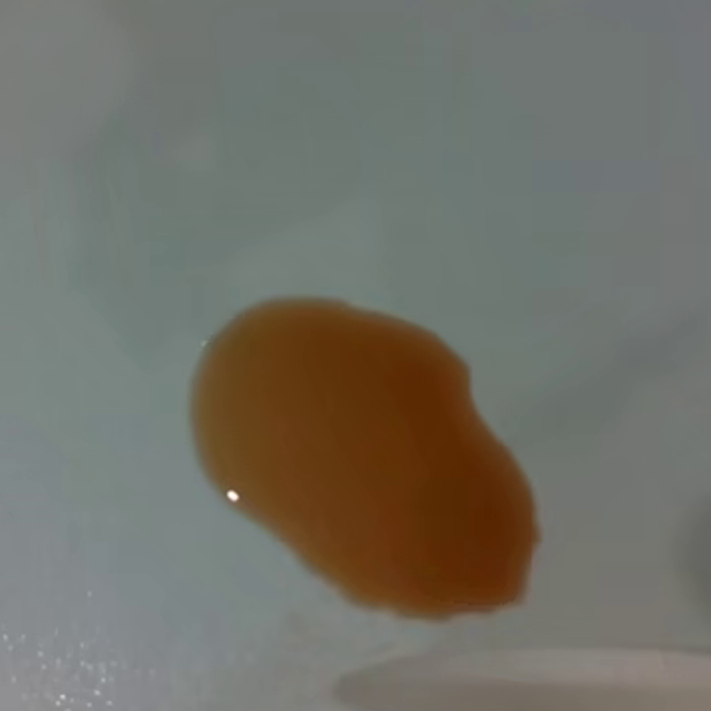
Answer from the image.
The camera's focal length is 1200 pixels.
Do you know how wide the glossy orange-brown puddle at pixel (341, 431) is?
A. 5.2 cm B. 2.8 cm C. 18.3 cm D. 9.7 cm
A.
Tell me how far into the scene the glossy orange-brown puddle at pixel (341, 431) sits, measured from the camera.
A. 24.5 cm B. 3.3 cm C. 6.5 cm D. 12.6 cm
A.
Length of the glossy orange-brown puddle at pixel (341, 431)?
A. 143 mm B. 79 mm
B.
